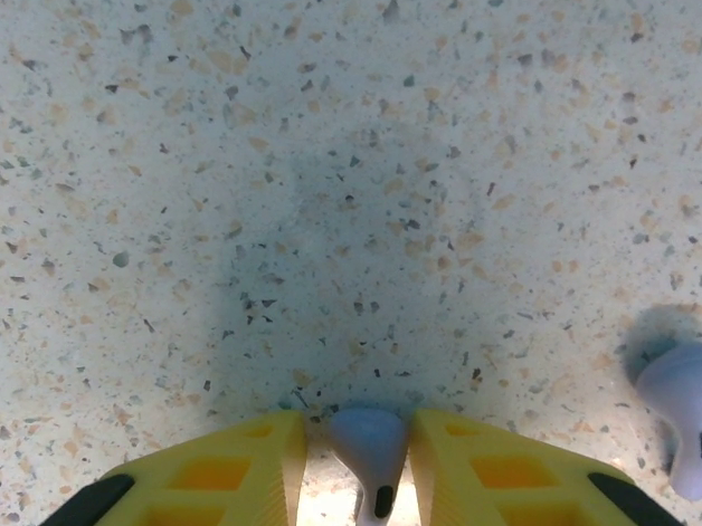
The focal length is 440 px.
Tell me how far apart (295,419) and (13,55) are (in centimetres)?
8.9

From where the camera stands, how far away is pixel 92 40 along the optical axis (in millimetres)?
83

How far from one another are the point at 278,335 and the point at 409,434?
0.034 m

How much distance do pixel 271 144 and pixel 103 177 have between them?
0.034 metres

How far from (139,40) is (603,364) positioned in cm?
11.3

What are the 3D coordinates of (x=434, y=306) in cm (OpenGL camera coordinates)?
(1.7, -0.9, -8.9)

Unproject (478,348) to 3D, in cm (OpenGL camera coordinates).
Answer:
(2.6, -1.8, -9.0)

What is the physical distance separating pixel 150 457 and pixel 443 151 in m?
0.074

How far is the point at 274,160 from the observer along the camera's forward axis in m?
0.086

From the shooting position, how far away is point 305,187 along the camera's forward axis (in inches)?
3.39

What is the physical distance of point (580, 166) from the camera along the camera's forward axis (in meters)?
0.084

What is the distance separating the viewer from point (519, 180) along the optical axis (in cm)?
8.5

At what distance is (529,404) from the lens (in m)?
0.092

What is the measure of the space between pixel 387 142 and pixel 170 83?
4.3 centimetres

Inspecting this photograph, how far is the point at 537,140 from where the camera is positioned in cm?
8.4

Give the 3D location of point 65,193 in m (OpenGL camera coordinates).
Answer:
(-0.058, 0.014, -0.087)

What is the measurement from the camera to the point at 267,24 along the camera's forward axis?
82mm

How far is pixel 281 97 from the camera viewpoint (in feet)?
0.275
